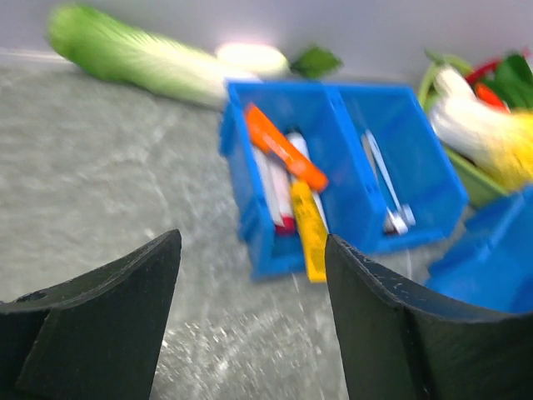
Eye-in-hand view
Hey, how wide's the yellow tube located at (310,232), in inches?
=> 1.4
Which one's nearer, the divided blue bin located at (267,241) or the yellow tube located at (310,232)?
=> divided blue bin
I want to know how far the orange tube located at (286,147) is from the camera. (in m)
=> 0.456
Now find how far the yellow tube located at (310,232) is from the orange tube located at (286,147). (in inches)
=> 5.0
